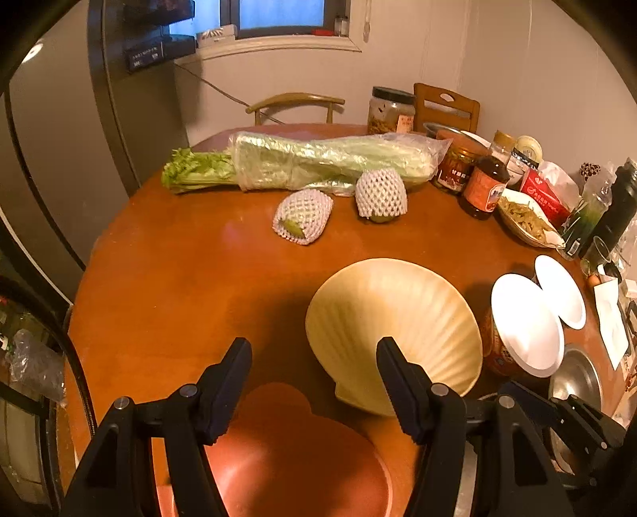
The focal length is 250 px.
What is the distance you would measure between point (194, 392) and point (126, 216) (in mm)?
377

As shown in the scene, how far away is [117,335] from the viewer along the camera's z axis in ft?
0.604

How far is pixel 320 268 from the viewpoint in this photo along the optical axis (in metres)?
0.249

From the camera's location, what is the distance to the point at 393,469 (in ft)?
0.442

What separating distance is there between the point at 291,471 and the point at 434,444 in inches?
4.69

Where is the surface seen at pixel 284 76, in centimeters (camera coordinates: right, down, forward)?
(-15.7, -98.5, 89.1)

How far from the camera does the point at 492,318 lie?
0.554 feet

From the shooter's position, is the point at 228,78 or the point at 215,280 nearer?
the point at 215,280

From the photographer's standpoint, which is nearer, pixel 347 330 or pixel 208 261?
pixel 347 330

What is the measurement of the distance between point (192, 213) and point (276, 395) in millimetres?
269

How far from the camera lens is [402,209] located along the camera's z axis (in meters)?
0.266

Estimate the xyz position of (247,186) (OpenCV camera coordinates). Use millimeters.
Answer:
(-95, -125, 311)

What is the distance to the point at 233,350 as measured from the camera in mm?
100

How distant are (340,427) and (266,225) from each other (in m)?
0.232

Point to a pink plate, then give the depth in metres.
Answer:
[295, 465], 0.124 metres

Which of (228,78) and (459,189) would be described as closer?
(459,189)

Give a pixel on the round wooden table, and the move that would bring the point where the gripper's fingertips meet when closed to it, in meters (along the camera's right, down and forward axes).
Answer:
(179,271), offset (-0.150, -0.042, 0.109)

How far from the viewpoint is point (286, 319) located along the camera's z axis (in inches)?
8.36

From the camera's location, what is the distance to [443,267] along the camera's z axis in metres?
0.259

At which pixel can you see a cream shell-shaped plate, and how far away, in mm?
[394,330], 203 mm
